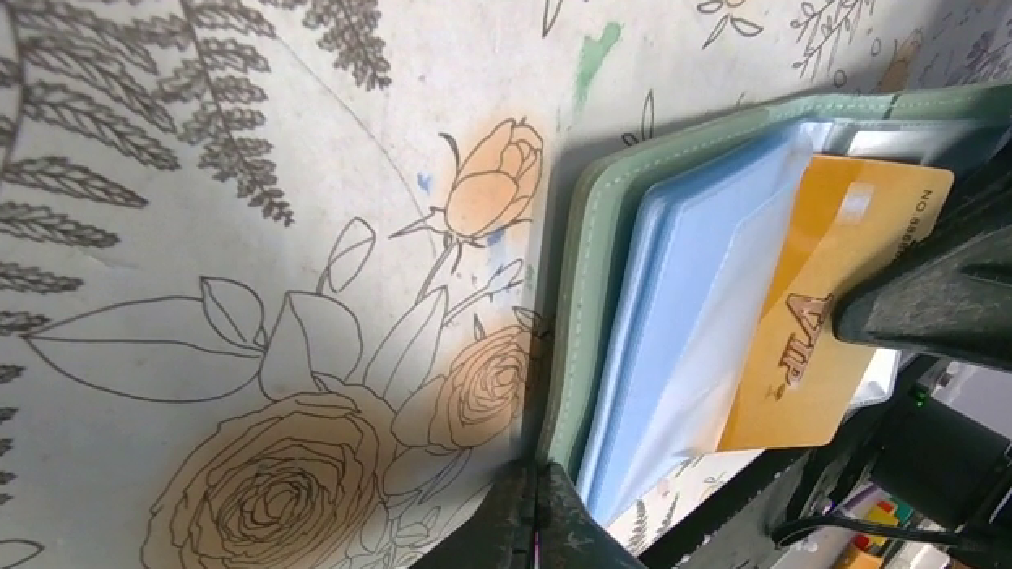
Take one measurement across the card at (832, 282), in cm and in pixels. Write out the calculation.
Actual span ≈ 8.4 cm
Edges: (759, 448), (886, 162)
Span in the image = √((886 - 759)² + (448 - 162)²) = 313 px
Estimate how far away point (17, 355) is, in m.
0.07
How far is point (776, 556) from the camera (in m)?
0.41
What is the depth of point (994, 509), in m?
0.37
